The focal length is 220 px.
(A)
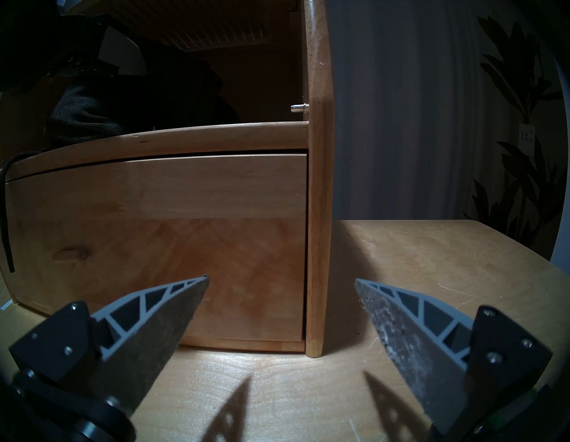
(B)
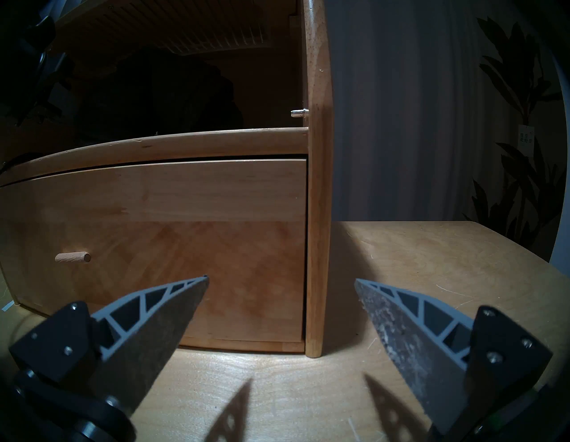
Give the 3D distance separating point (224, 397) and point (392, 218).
104.3 cm

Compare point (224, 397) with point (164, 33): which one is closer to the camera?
Point (224, 397)

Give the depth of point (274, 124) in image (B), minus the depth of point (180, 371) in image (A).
20.7 cm

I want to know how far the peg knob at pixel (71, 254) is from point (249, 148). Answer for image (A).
15.9 cm

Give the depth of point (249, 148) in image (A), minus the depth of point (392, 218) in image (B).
-88.4 cm

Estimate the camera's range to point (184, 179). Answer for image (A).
12.3 cm

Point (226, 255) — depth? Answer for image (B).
14.2 cm

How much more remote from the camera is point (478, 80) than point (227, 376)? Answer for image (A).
65.5 cm

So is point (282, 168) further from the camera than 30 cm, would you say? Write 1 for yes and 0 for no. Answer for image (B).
0

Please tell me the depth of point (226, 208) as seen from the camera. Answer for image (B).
13.1 cm

